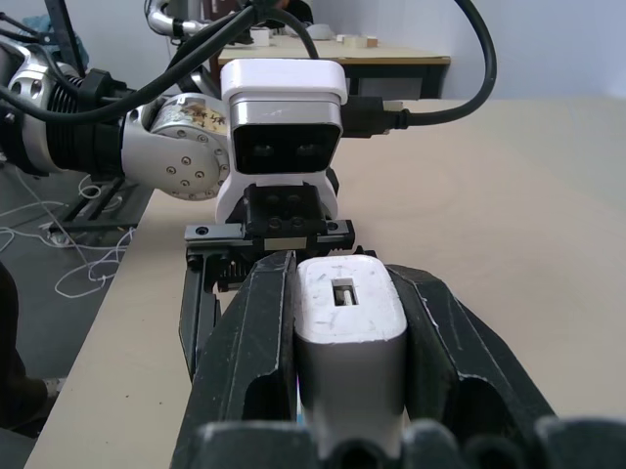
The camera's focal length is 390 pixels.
Q: Camera-wise, the surface at (289, 237) or the surface at (375, 326), which is closer?
A: surface at (375, 326)
Q: Can you tell how far the surface at (264, 179) is from the camera (centimetres)? Number only.
A: 18.1
Q: What is the depth value of the surface at (244, 158) (centimetres)? Number only.
A: 16.4
Q: In the actual world, the surface at (193, 149) is how far from the surface at (264, 179) (centimetres)? Number only.
A: 8.3
